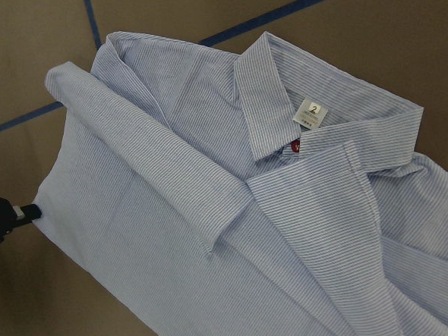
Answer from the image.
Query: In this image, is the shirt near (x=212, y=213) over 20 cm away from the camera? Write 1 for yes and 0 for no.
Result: 1
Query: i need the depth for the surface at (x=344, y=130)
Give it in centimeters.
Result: About 30.7 cm.
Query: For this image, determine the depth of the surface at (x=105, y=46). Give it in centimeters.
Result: About 40.8 cm from the camera.
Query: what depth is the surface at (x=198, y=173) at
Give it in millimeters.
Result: 354 mm.
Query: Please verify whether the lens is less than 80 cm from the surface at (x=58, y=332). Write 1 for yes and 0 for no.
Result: 1
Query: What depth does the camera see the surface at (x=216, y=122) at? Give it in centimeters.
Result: Roughly 37.4 cm from the viewpoint.
